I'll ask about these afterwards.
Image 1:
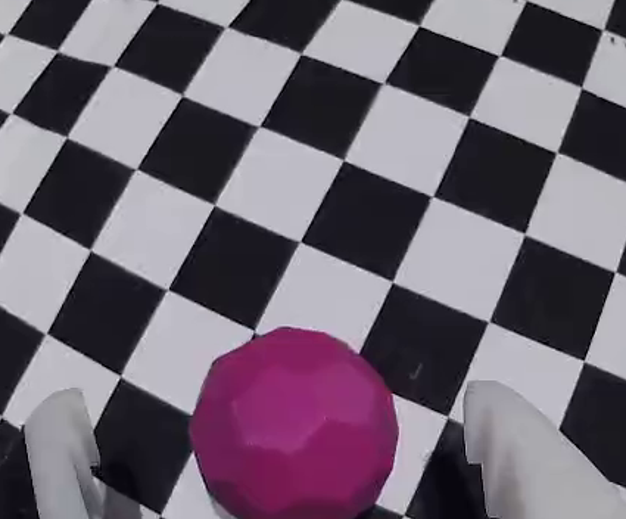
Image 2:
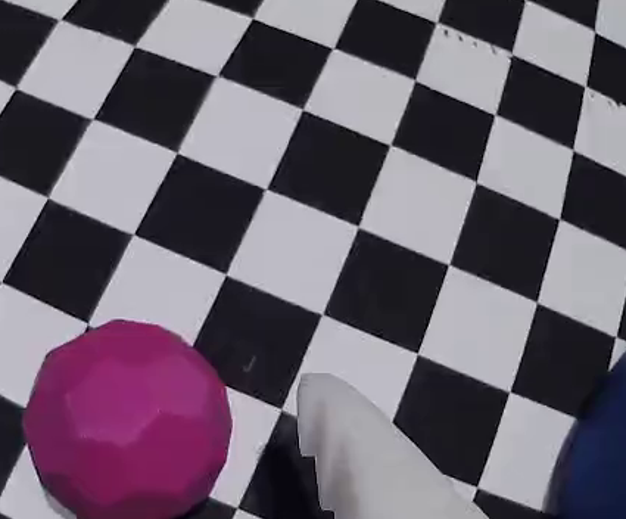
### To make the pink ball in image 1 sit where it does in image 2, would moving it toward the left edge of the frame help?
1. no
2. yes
2

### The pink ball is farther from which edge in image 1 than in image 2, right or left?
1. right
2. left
2

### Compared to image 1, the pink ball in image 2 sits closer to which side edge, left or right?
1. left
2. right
1

